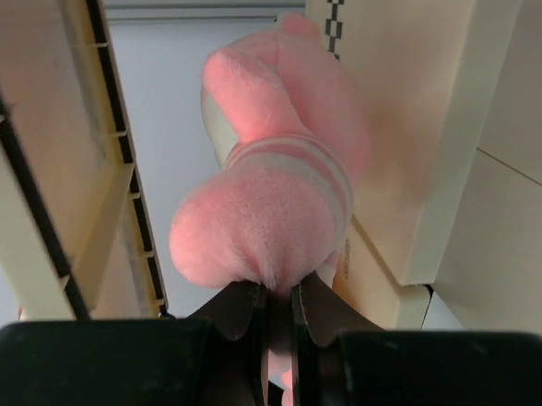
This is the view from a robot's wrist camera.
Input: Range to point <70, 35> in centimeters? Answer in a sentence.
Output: The camera is 27.0 centimeters from point <70, 35>.
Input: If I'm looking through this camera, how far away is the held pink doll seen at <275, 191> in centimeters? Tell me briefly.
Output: Estimated at 10.3 centimeters.
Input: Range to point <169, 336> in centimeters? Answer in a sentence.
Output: The depth is 3.3 centimeters.
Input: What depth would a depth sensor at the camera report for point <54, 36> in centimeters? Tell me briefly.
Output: About 23.5 centimeters.
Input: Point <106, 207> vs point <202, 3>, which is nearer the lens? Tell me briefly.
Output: Point <106, 207>.
